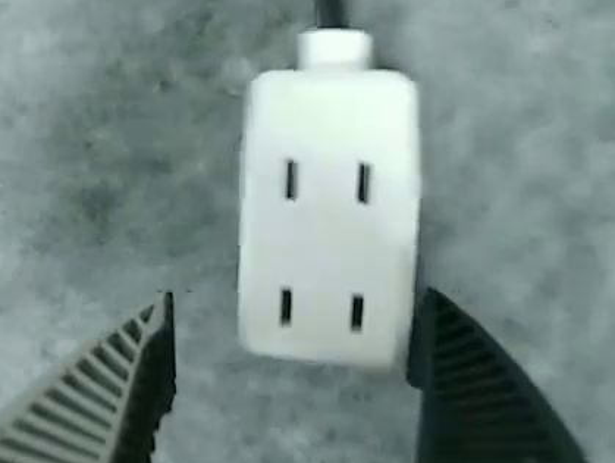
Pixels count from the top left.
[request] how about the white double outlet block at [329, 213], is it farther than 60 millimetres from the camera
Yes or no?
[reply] Yes.
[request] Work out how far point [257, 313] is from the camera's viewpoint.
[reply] Maybe 12.7 centimetres.
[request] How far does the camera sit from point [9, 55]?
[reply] 12.6 centimetres, roughly.
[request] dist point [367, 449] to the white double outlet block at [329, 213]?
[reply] approx 4.8 centimetres
